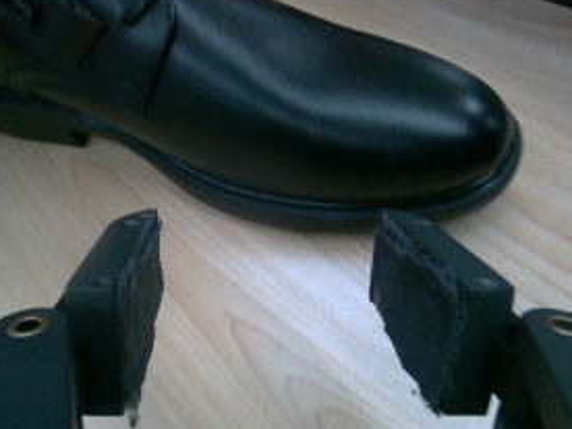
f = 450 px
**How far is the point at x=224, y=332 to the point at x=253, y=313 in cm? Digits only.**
1.4

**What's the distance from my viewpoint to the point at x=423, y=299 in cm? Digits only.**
8.5

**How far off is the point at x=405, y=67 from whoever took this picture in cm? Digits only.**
17.4

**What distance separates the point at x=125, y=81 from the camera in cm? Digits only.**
17.3

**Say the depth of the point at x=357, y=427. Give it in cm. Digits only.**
15.5

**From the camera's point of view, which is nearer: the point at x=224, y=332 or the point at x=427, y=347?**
point at x=427, y=347

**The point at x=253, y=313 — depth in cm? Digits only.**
17.8

